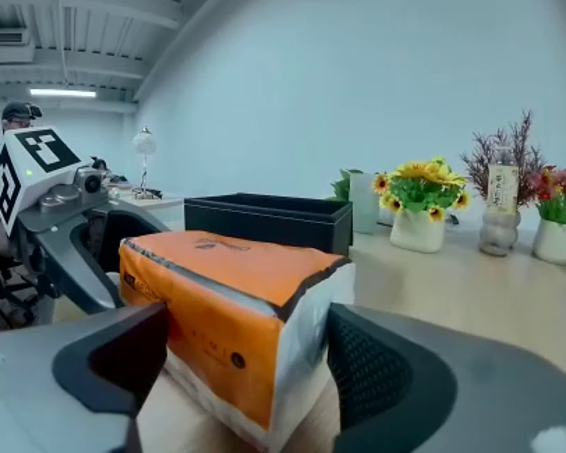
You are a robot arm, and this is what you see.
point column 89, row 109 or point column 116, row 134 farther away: point column 116, row 134
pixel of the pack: column 223, row 318
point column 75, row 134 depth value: 2.81 m
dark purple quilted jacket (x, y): no dark purple quilted jacket in this image
